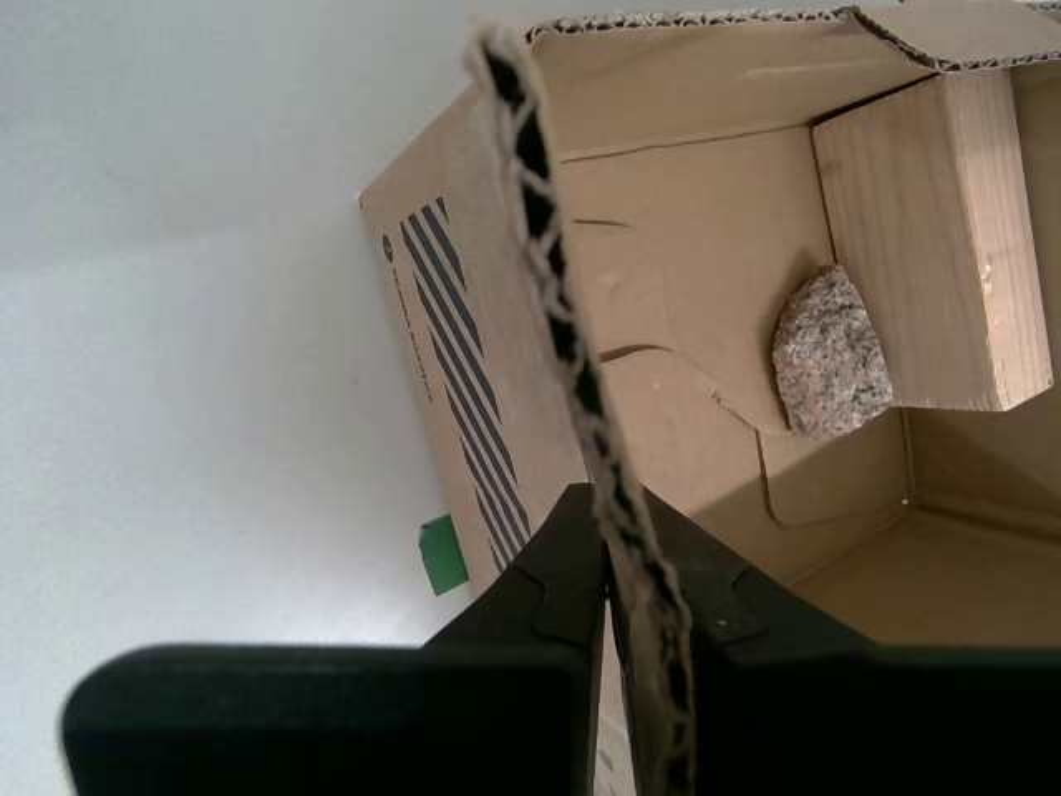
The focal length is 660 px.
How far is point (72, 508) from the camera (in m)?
0.173
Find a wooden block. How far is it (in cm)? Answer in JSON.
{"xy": [922, 173], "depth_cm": 23.7}
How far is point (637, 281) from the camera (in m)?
0.239
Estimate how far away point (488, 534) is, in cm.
18.5
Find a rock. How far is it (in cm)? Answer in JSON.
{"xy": [834, 382], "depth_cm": 25.7}
